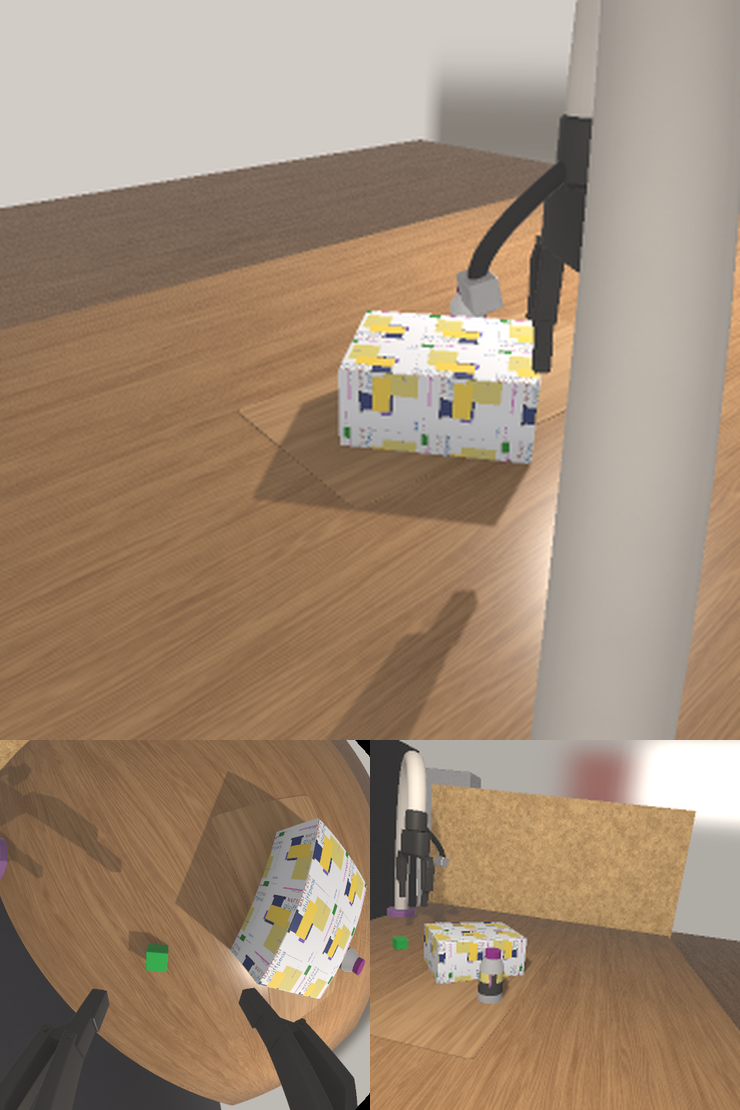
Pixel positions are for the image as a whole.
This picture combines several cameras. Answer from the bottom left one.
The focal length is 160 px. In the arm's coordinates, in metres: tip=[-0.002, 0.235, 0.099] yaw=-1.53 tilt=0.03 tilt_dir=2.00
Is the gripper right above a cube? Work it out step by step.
Cube: at (156, 957)
Spot straight below the gripper: (172, 938)
Gap right in the image ≈ -0.019 m
Gap up in the image ≈ -0.015 m
Image right, in the arm's axes = (cos(yaw), sin(yaw)) = (cos(-1.53), sin(-1.53)) = (0.041, -0.999)
Image up, in the arm's axes = (-sin(yaw), cos(yaw)) = (0.999, 0.041)
Move = gap right * image right + gap up * image up = -0.019 * (0.041, -0.999) + (-0.015) * (0.999, 0.041) = (-0.016, 0.018) m
Goal = tip + move = (-0.002, 0.235) + (-0.016, 0.018) = (-0.018, 0.253) m
Distance to move = sqrt((-0.016)^2 + 0.018^2) = 0.024 m
Lined up (within 0.02 m)? 0.024 >= 0.02, so no
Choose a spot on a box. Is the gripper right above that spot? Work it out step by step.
Box: at (301, 912)
Spot straight below the gripper: (172, 938)
Gap right in the image ≈ 0.119 m
Gap up in the image ≈ 0.058 m
Image right, in the arm's axes = (cos(yaw), sin(yaw)) = (cos(-1.53), sin(-1.53)) = (0.041, -0.999)
Image up, in the arm's axes = (-sin(yaw), cos(yaw)) = (0.999, 0.041)
Move = gap right * image right + gap up * image up = 0.119 * (0.041, -0.999) + 0.058 * (0.999, 0.041) = (0.063, -0.117) m
Goal = tip + move = (-0.002, 0.235) + (0.063, -0.117) = (0.061, 0.118) m
Distance to move = sqrt(0.063^2 + (-0.117)^2) = 0.133 m
Lined up (within 0.02 m)? 0.133 >= 0.02, so no
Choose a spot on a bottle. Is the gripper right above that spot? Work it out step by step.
Bottle: at (347, 960)
Spot straight below the gripper: (172, 938)
Gap right in the image ≈ 0.311 m
Gap up in the image ≈ -0.018 m
Image right, in the arm's axes = (cos(yaw), sin(yaw)) = (cos(-1.53), sin(-1.53)) = (0.041, -0.999)
Image up, in the arm's axes = (-sin(yaw), cos(yaw)) = (0.999, 0.041)
Move = gap right * image right + gap up * image up = 0.311 * (0.041, -0.999) + (-0.018) * (0.999, 0.041) = (-0.005, -0.311) m
Goal = tip + move = (-0.002, 0.235) + (-0.005, -0.311) = (-0.007, -0.076) m
Distance to move = sqrt((-0.005)^2 + (-0.311)^2) = 0.311 m
Lined up (within 0.02 m)? 0.311 >= 0.02, so no
